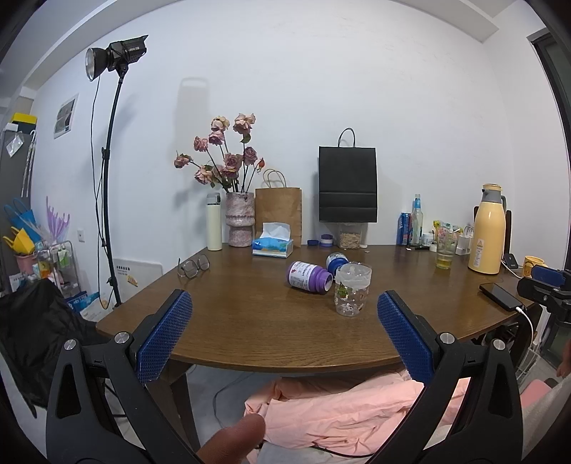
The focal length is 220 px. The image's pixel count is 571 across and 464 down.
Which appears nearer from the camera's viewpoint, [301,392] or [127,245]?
[301,392]

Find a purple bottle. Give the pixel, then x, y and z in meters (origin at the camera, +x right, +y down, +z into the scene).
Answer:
(309, 277), at (0.057, 0.112, 0.482)

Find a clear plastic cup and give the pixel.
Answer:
(352,290)

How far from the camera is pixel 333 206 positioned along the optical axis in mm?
899

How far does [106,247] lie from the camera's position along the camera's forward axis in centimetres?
73.6

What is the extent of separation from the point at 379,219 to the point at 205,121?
3.313 ft

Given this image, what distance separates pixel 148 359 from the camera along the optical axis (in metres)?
0.060

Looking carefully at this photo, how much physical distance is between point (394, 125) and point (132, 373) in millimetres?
1238

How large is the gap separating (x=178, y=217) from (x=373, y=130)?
1.085m

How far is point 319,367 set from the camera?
25.4 cm

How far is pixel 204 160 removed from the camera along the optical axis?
3.289ft

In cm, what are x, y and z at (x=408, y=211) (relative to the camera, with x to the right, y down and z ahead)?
(64.4, -8.1, 101.0)

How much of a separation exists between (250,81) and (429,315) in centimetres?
119.1

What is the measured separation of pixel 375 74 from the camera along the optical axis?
35.76 inches

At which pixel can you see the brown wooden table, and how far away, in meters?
[250,321], 0.370 meters

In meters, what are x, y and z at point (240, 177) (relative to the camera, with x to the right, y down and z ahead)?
(-0.183, -0.214, 0.911)

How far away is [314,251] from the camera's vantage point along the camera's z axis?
0.908 m

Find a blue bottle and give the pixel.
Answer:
(335, 261)

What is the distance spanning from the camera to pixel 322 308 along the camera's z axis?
1.391ft

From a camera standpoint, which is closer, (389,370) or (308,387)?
(389,370)

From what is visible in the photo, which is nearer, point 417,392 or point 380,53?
point 417,392
